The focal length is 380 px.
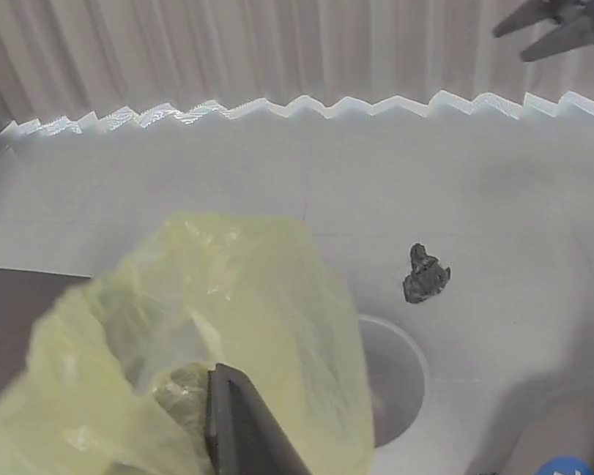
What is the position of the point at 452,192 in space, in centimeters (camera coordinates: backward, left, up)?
(-116.7, -48.0, 12.7)

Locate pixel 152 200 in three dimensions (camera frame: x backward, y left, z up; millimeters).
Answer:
(-1221, 484, 118)

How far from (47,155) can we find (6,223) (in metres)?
0.458

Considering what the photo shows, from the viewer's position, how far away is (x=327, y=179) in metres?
1.242

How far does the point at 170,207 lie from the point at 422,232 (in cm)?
77.1

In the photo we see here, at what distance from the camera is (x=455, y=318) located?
89.3 cm

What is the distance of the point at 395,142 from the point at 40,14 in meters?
1.576

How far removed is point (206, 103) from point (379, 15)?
2.686 feet

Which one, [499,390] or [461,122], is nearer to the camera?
[499,390]

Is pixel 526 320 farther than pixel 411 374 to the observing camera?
Yes

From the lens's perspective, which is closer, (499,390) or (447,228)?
(499,390)

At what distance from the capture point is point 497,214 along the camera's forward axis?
1.094m

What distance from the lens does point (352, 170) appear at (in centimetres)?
126.0

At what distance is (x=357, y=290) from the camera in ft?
3.147

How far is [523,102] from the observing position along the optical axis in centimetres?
140.9

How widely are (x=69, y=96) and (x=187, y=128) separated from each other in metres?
0.650

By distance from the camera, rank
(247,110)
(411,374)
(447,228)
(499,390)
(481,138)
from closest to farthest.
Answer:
(411,374) → (499,390) → (447,228) → (481,138) → (247,110)

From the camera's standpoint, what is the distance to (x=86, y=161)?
141.7 cm

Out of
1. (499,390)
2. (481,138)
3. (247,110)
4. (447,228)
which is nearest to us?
(499,390)

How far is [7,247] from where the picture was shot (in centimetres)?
109.9

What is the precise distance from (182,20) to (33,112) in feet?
3.304

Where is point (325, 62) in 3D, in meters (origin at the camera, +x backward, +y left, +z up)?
(-1.356, -0.130, 0.649)

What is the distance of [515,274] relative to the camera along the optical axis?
0.958m
